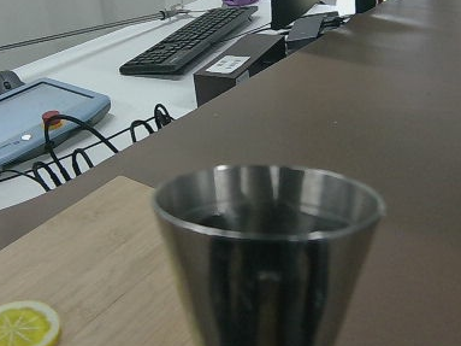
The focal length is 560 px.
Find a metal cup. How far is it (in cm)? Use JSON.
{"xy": [266, 241], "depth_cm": 9.3}
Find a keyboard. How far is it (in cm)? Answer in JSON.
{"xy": [194, 39], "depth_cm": 126.7}
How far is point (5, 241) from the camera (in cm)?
49.7
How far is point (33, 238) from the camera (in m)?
0.481
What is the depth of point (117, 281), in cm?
42.1
